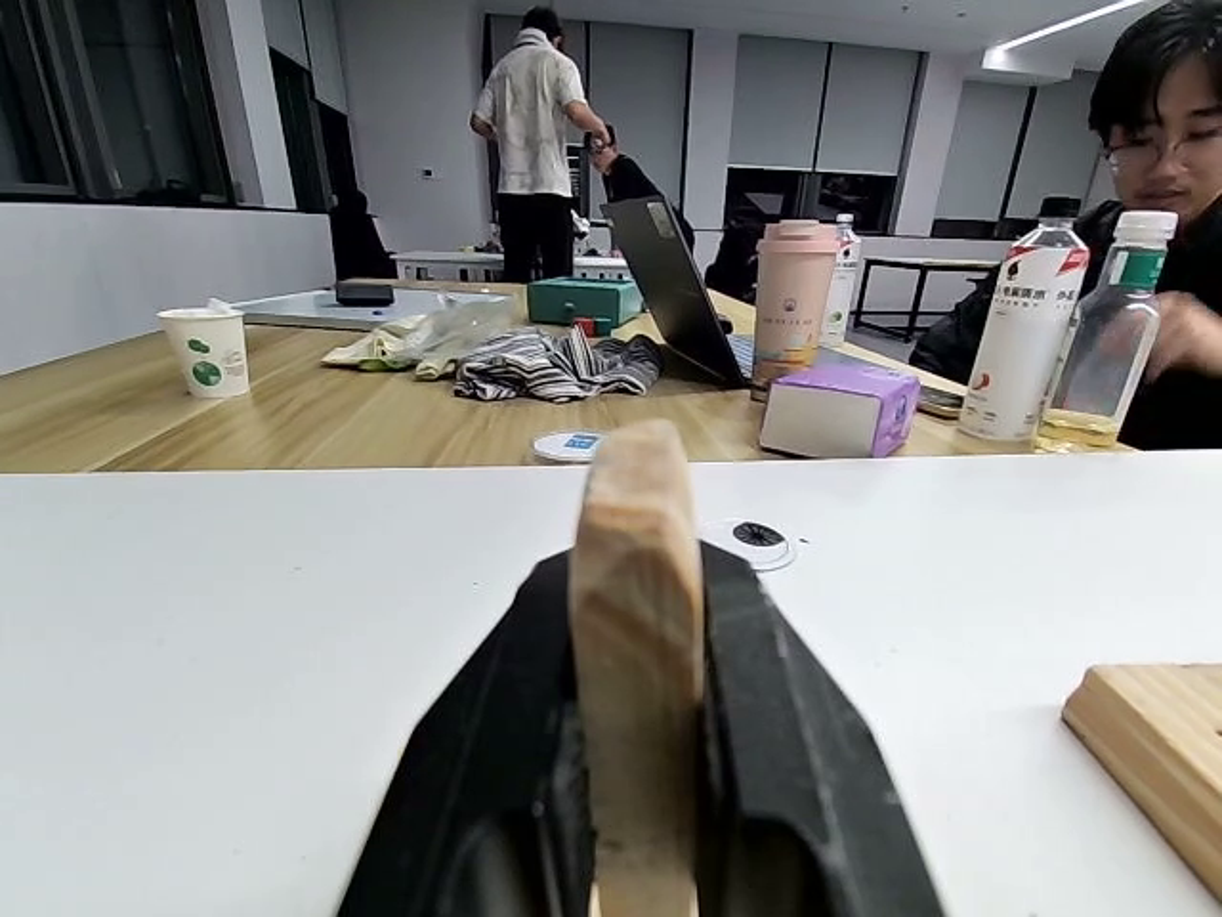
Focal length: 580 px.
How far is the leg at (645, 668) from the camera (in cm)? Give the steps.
Actual size ~ 1.4 cm
Opposite edges: (574, 670), (702, 667)
Size in pixels = sqrt((702 - 574)**2 + (670 - 667)**2) = 128 px
Distance = focal length * actual size / size in pixels = 580 * 1.4 / 128 = 6.3 cm
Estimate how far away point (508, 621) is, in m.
0.071
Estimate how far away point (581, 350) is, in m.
0.565
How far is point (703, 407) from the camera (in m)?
0.506
